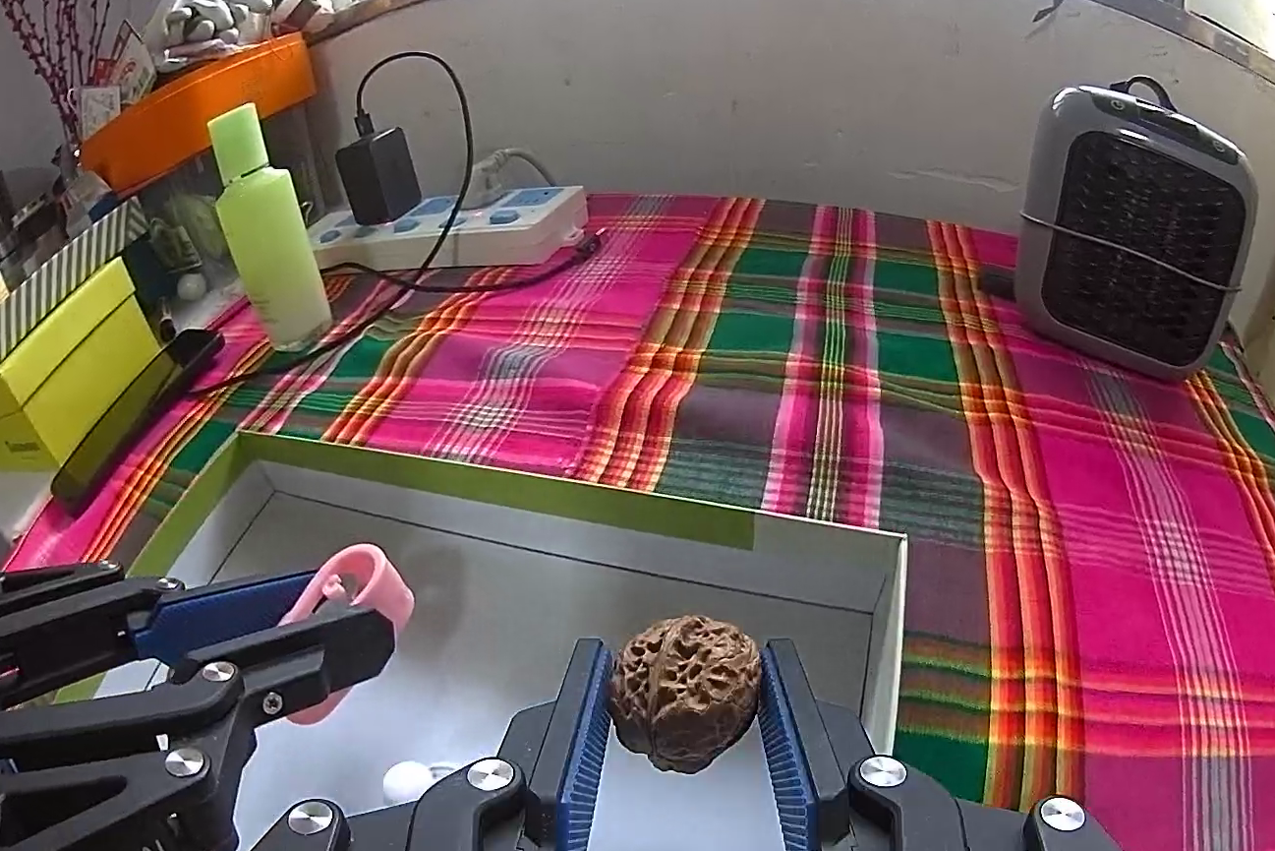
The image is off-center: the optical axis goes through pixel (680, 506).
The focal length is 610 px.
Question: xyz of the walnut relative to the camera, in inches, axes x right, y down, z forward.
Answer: (0.1, 1.2, 4.0)

